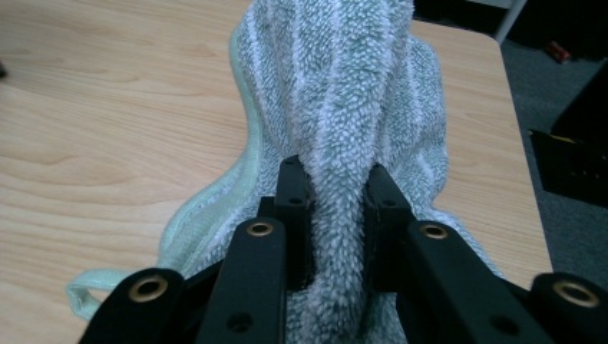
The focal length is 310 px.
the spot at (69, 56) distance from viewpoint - 0.297 m
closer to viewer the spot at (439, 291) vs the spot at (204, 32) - the spot at (439, 291)
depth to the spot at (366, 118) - 0.086 m
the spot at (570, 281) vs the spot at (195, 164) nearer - the spot at (570, 281)
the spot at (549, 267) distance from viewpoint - 0.189 m
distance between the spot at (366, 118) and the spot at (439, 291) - 0.048 m
